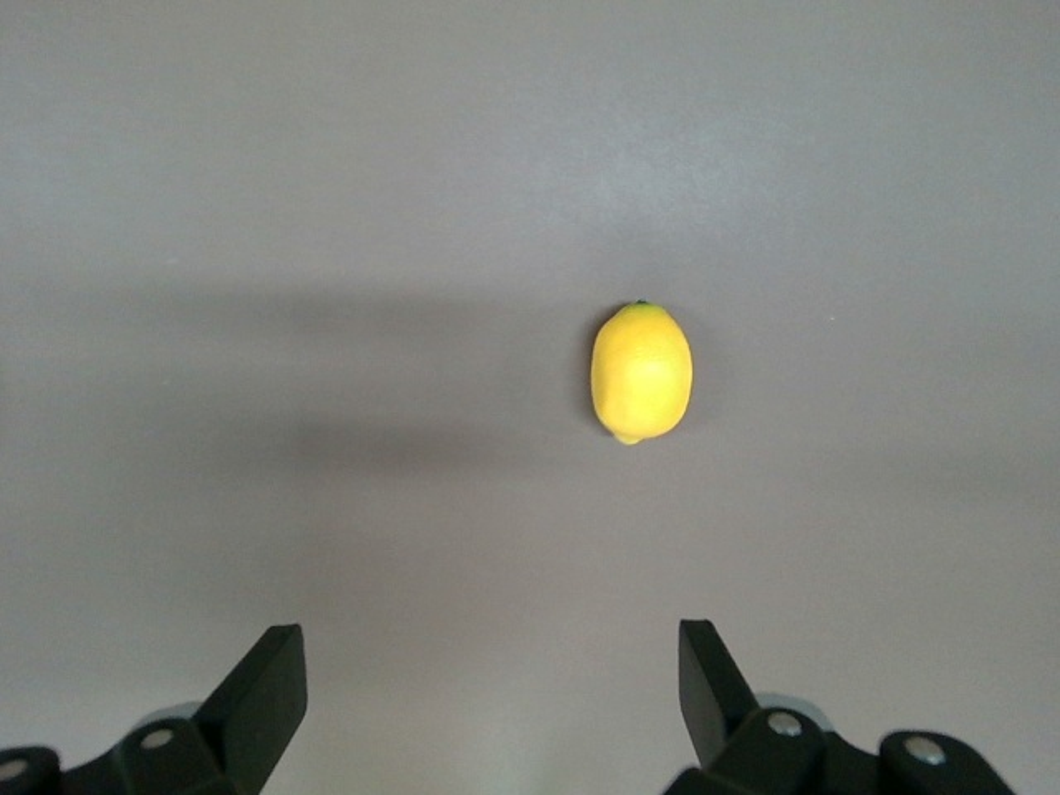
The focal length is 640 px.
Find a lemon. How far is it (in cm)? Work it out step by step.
Pixel: (641, 355)
Opposite edges: (641, 302), (641, 439)
Size in pixels = 439 - 302 = 137 px
Real size ≈ 8.6 cm
Distance from the camera = focal length × real size / size in pixels = 640 × 8.6 / 137 = 40.2 cm
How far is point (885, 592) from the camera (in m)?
0.491
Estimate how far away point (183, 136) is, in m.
0.391
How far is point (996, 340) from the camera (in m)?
0.442
